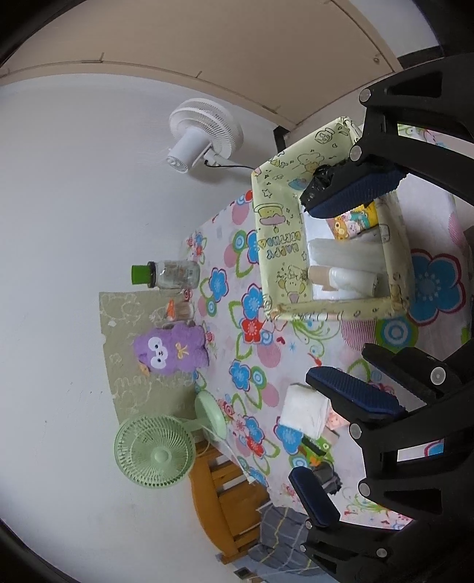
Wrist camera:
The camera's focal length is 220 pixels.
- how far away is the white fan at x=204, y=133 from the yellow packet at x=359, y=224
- 65.4 cm
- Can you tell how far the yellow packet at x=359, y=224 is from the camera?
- 22.7 cm
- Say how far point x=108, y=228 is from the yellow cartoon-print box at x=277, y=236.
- 59.1 cm
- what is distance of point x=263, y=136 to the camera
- 109.5 cm
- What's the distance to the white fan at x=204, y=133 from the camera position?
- 60.6 cm
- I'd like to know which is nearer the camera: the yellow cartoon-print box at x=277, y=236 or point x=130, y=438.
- the yellow cartoon-print box at x=277, y=236
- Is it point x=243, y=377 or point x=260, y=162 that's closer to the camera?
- point x=243, y=377
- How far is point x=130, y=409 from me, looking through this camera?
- 56.3 cm
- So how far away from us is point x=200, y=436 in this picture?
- 68.5 cm
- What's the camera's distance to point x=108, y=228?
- 59.0 cm
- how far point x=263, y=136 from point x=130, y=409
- 146.9 cm
